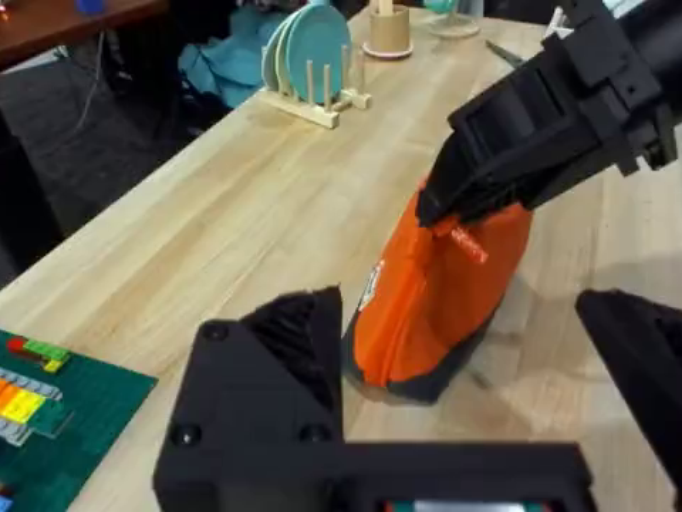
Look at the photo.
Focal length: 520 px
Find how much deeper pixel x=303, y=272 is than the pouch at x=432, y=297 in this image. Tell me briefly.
12.1 centimetres, approximately.
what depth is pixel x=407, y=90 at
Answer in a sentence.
It's 72.7 centimetres away.
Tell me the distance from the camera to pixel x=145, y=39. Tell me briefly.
Close to 234.3 centimetres.
